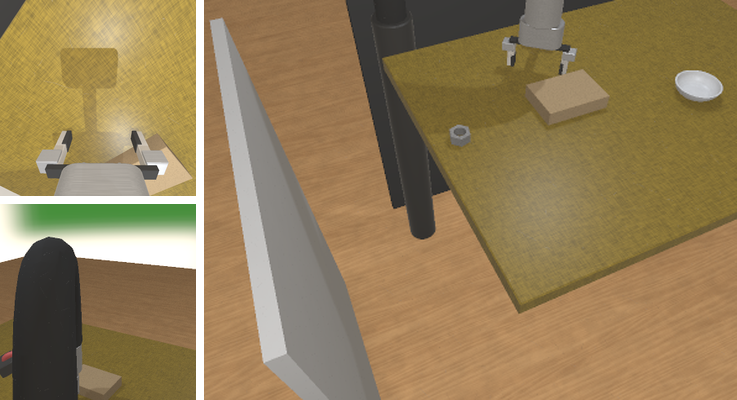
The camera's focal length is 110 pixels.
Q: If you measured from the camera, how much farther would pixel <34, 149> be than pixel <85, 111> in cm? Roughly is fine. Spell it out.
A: three centimetres
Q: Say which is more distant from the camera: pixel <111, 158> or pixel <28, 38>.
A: pixel <111, 158>
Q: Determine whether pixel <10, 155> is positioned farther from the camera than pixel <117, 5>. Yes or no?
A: yes
